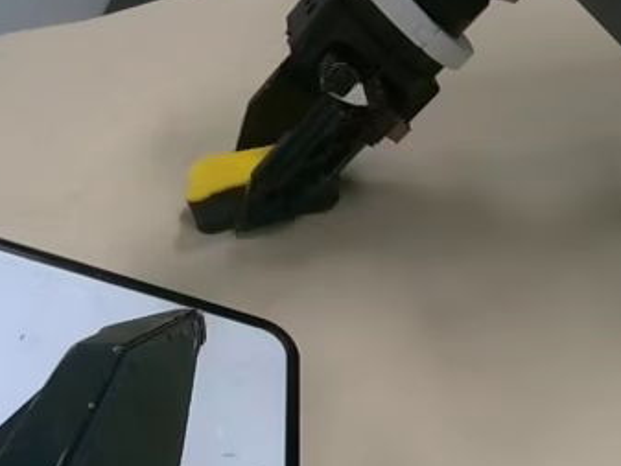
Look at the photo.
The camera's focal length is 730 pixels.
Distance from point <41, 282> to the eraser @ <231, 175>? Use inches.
Roughly 5.0 in in a straight line.
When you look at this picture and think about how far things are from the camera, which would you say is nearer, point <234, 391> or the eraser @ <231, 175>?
point <234, 391>
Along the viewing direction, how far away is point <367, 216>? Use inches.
13.5 in.
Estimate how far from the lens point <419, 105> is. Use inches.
12.1 in or so.
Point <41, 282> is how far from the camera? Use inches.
Looks like 8.9 in.
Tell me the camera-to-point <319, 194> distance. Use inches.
13.5 in.
